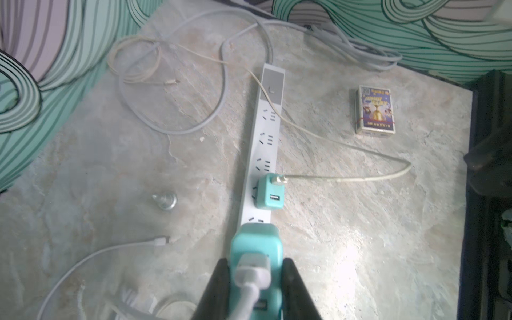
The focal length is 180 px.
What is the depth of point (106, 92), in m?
0.351
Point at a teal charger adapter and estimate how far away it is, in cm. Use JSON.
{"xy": [256, 243], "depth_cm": 7.9}
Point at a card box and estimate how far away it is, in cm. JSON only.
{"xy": [375, 111], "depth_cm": 32.9}
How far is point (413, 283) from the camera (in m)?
0.268
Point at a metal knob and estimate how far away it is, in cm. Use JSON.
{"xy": [166, 199], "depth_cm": 27.2}
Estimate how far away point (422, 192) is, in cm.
30.6
